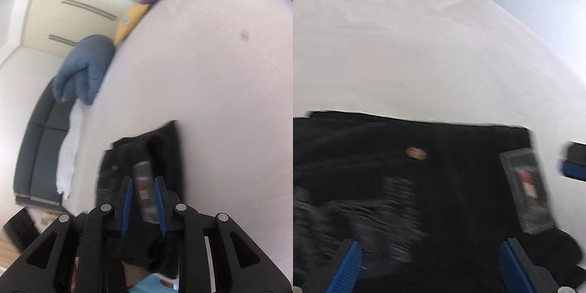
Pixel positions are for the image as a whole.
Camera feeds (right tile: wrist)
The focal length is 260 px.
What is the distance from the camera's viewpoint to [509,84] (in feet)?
1.38

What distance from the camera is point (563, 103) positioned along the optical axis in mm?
440

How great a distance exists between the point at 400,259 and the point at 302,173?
0.11 metres

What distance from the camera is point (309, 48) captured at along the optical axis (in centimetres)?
34.6

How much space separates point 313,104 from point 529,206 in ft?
0.86

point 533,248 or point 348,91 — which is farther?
point 348,91

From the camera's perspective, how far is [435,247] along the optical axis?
0.612ft

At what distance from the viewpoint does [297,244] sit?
15.8 cm

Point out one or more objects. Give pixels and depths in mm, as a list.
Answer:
- bed [344,50]: 359 mm
- grey tag [529,193]: 245 mm

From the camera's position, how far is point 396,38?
1.372 feet

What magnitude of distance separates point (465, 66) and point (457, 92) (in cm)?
8.0

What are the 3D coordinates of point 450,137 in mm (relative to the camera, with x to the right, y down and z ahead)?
(11, -9, 258)

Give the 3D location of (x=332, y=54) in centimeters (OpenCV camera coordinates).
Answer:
(-15.8, -14.2, 34.8)

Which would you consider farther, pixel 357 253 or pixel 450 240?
pixel 450 240

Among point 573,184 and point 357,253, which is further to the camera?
point 573,184

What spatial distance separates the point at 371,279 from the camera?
159mm

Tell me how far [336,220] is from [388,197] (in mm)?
46

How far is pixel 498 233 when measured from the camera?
0.21 metres
